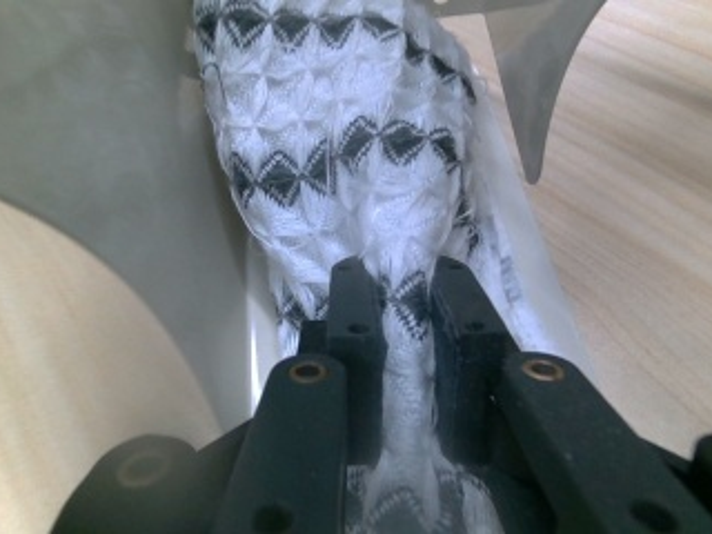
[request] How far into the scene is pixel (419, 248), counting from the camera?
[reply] 3.7in.
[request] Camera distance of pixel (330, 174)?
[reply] 3.9in.
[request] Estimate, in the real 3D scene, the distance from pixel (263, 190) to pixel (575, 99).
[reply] 4.6in.
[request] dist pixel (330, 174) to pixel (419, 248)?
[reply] 0.9in.
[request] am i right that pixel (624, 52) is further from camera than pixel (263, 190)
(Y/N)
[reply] Y.
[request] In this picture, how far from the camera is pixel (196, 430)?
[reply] 4.6in.
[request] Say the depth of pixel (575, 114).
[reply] 6.2in.
